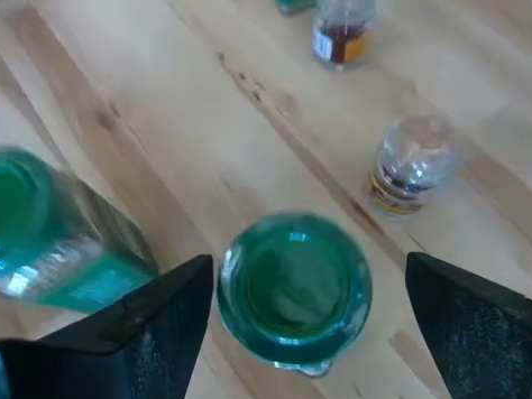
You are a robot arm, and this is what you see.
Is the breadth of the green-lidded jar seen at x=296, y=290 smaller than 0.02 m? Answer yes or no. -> no
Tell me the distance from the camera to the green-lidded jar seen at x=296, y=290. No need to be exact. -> 0.10 m, roughly.
